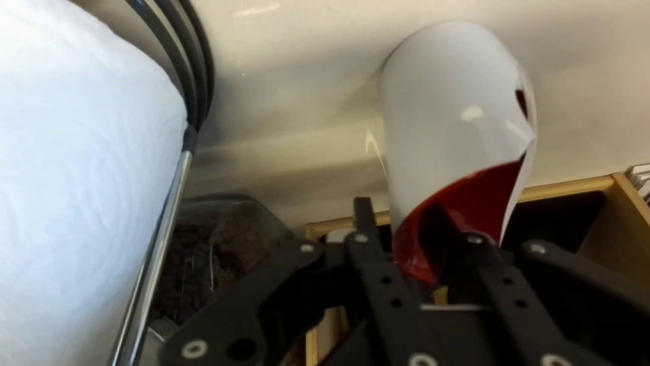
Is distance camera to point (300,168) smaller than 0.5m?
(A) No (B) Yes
(B) Yes
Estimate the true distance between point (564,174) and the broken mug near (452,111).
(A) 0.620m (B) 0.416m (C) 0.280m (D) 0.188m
(D) 0.188m
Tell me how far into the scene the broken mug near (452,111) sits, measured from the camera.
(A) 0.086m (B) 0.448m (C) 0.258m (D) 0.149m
(D) 0.149m
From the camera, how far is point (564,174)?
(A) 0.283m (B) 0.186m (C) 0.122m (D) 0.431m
(A) 0.283m
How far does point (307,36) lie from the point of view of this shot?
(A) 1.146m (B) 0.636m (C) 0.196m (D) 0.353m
(C) 0.196m
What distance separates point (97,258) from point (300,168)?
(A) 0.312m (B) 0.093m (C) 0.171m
(C) 0.171m
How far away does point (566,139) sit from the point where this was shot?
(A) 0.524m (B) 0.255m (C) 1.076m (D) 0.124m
(B) 0.255m
